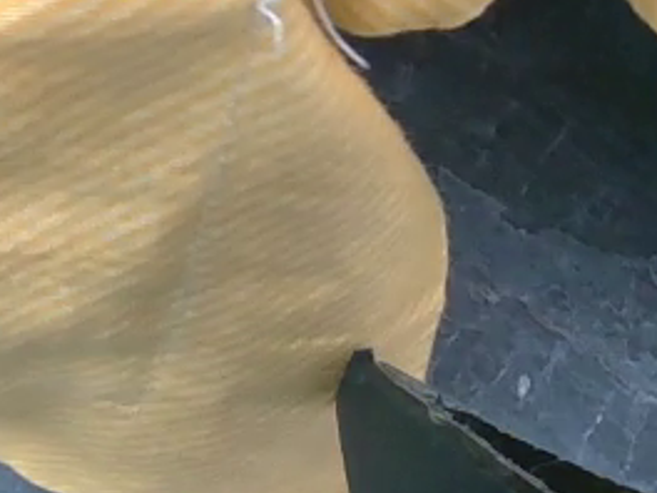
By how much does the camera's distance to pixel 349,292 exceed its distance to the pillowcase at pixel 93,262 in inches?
1.0 inches.
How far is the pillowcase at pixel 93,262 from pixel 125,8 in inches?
1.4 inches.
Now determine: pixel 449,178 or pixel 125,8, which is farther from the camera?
Pixel 449,178.
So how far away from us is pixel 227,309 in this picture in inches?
5.3 inches.
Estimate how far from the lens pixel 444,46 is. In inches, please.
12.4 inches.
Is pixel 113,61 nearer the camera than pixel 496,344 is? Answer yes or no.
Yes.
